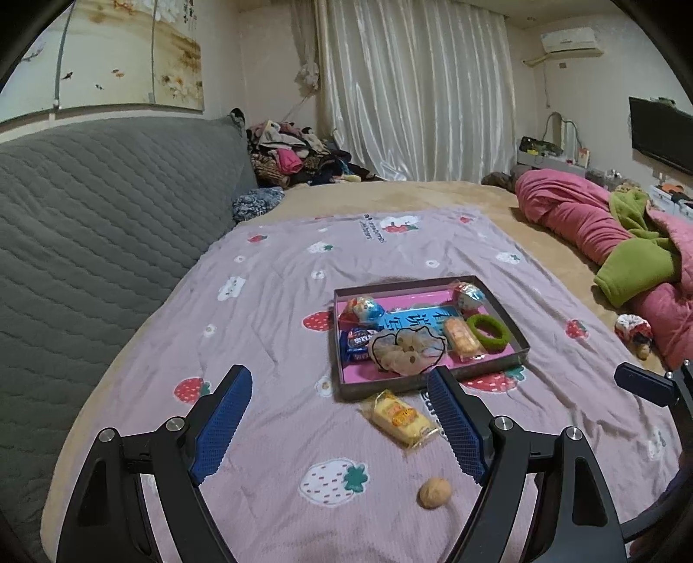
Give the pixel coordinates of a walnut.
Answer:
(434, 493)

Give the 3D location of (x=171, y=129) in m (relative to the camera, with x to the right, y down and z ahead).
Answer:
(-0.664, -0.649, 0.730)

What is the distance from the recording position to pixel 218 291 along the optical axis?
1.938ft

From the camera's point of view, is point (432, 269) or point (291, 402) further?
point (432, 269)

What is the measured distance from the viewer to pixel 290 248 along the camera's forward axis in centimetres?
74.8

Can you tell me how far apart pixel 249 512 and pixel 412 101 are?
2906 mm

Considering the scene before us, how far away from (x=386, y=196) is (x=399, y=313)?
923 mm

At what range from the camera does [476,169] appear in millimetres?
2459

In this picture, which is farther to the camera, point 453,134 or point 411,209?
point 453,134

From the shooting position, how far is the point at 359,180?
1.873 meters

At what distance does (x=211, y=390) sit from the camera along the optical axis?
35.1 centimetres

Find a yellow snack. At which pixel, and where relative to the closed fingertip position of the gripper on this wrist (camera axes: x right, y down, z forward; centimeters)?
[401, 418], offset (7.1, 11.1, 16.1)

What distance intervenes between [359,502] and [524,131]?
3641mm

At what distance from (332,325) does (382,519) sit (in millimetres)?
334

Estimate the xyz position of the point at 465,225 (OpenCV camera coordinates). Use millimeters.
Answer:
(416, -240, 814)

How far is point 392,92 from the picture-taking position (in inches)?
77.15

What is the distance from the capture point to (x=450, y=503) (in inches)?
8.00

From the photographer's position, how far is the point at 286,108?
2.105 m

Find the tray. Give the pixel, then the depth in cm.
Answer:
[411, 383], 34.4 cm

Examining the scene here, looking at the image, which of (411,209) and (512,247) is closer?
(512,247)
